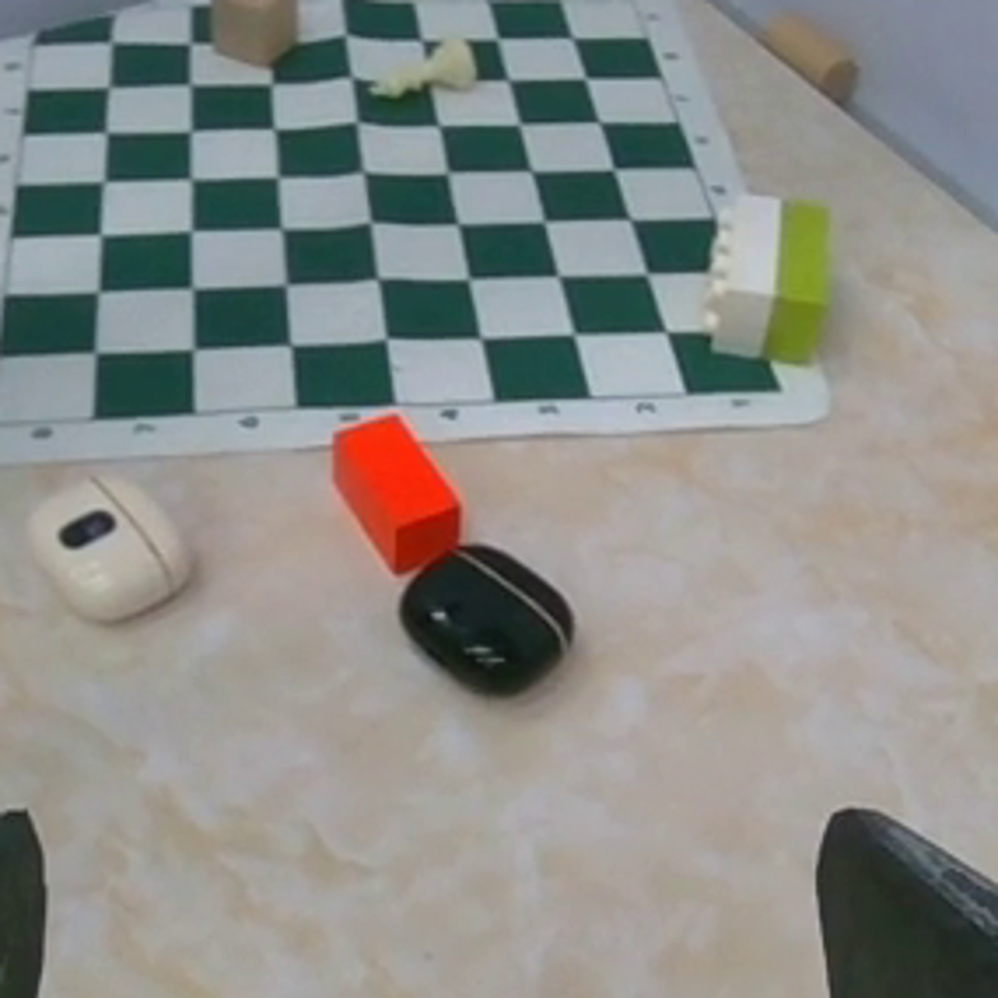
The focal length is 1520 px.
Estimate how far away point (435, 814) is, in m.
0.458
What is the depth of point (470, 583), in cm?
48.7
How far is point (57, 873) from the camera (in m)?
0.437
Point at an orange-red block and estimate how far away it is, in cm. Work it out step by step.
Position in the image: (393, 488)
Edges: (353, 427), (439, 555)
Span in pixels = √((439 - 353)² + (555 - 427)²) = 154 px
Physical span ≈ 5.5 cm
Distance = focal length × physical span / span in pixels = 1520 × 5.5 / 154 = 54.3 cm
